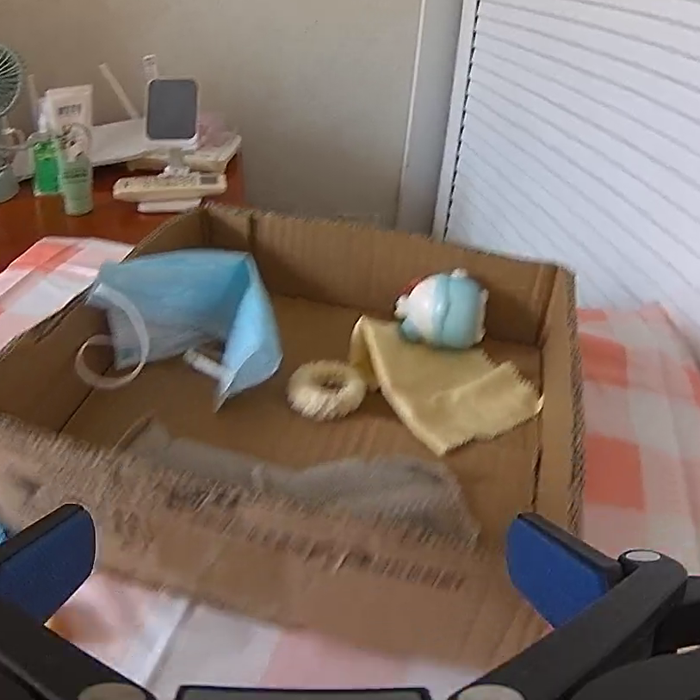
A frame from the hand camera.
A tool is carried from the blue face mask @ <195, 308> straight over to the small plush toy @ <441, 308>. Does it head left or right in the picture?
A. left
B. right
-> B
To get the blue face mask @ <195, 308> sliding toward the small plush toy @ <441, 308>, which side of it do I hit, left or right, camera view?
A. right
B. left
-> B
